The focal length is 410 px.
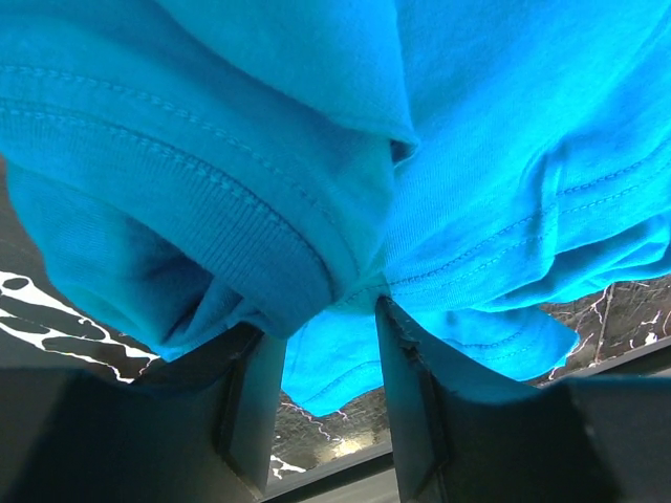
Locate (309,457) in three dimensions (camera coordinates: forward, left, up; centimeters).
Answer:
(24.6, 1.6, -12.3)

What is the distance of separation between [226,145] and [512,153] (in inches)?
2.88

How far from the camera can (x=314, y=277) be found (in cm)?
9.7

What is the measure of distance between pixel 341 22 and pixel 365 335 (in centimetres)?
12.4

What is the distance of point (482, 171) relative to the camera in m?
0.108

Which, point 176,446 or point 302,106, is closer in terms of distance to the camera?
point 176,446

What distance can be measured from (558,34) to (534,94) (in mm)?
13

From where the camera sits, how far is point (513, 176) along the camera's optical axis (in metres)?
0.114

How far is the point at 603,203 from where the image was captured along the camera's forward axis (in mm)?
120

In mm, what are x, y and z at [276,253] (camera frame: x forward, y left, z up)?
(91, 14, 1)

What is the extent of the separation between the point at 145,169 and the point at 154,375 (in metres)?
0.040

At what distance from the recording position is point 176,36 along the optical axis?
76mm

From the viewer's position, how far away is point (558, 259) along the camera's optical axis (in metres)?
0.140

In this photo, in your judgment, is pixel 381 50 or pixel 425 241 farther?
pixel 425 241

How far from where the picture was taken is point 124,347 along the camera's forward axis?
0.155 metres

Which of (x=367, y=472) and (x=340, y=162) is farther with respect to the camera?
(x=367, y=472)

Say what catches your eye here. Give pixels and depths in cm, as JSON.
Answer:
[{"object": "teal-blue t-shirt", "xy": [347, 157], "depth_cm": 9.0}]

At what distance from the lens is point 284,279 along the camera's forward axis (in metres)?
0.096
